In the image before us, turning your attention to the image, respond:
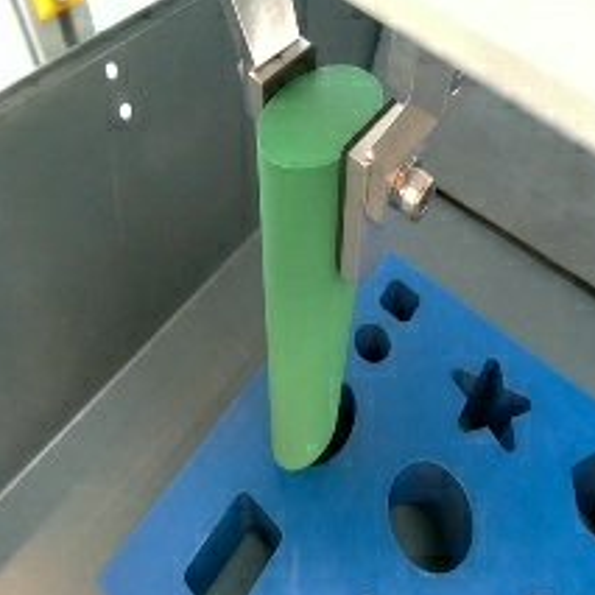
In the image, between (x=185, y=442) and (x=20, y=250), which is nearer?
(x=20, y=250)

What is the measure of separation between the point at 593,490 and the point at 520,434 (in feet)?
0.19

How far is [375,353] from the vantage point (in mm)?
284

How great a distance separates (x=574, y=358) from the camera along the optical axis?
0.32m

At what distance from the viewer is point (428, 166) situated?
16.07 inches

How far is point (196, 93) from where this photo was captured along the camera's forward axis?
306mm

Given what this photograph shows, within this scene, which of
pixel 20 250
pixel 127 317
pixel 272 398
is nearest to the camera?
pixel 272 398

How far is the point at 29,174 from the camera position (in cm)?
23.8

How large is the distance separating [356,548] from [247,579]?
73mm

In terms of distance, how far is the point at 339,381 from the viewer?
0.18m

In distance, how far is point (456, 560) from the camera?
0.23 meters

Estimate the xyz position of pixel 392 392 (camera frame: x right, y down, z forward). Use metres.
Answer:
(0.055, 0.041, 0.249)

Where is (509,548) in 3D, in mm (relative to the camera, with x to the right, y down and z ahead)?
(103, 92, 208)

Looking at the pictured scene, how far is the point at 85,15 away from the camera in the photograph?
0.29 metres

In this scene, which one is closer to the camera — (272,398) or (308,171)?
(308,171)

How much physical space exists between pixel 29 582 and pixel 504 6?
29.7cm

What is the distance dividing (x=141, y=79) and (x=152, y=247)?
8.4cm

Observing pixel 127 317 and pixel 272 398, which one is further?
pixel 127 317

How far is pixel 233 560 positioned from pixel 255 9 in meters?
0.22

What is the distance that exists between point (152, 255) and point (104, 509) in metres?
0.13

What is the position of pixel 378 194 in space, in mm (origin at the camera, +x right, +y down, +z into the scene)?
(20, -19, 108)

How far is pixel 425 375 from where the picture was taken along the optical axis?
0.838 ft

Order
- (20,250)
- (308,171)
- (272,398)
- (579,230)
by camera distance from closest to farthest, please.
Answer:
(308,171)
(272,398)
(20,250)
(579,230)
